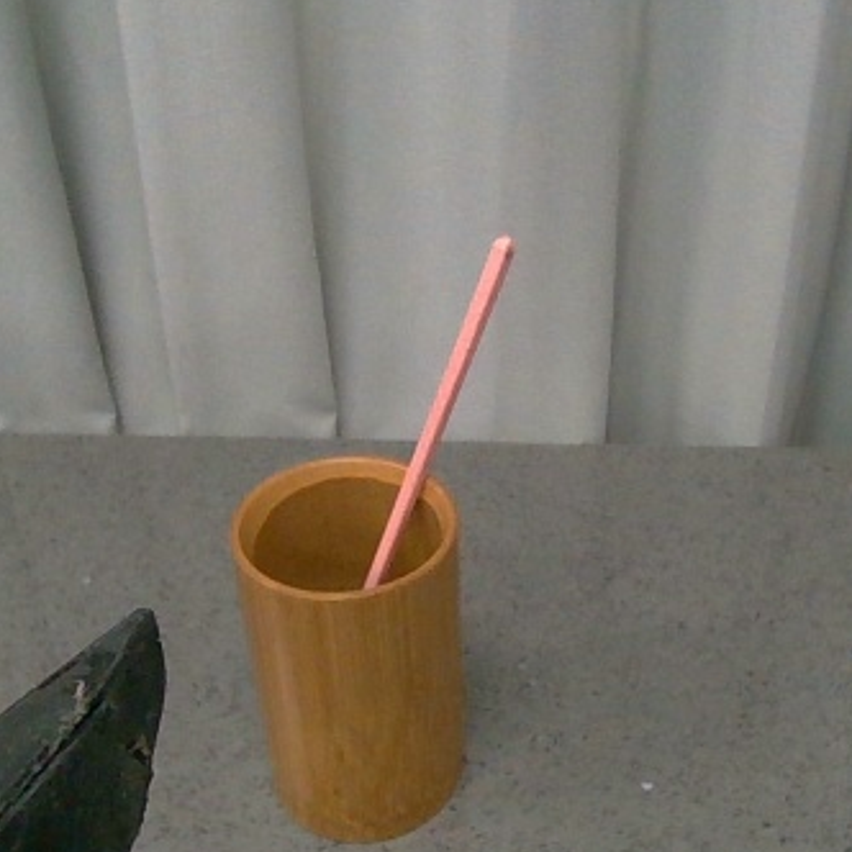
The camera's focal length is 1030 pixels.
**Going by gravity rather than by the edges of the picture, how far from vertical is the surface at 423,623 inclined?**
0 degrees

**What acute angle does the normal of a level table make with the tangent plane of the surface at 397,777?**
0 degrees

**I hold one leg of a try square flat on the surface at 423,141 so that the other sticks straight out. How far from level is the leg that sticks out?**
1 degree

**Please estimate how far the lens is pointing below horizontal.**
32 degrees

